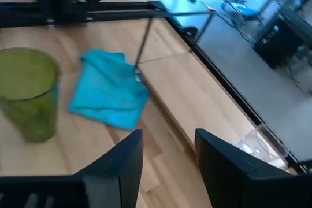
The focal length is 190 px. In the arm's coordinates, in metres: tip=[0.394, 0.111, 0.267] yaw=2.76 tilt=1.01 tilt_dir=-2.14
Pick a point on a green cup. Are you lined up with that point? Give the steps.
Green cup: pixel (20, 93)
Spot straight below the gripper: (114, 205)
Offset right in the picture ≈ -0.175 m
Offset up in the picture ≈ 0.136 m
Picture right, in the arm's axes = (cos(yaw), sin(yaw)) = (cos(2.76), sin(2.76)) = (-0.928, 0.372)
Picture up, in the arm's axes = (-sin(yaw), cos(yaw)) = (-0.372, -0.928)
Move = offset right · picture right + offset up · picture up = -0.175 · (-0.928, 0.372) + 0.136 · (-0.372, -0.928) = (0.112, -0.191) m
New position = tip + move = (0.394, 0.111) + (0.112, -0.191) = (0.506, -0.080) m
Length of the move = √(0.112² + (-0.191)²) = 0.221 m
Lined up (within 0.02 m)? 0.221 ≥ 0.02, so no
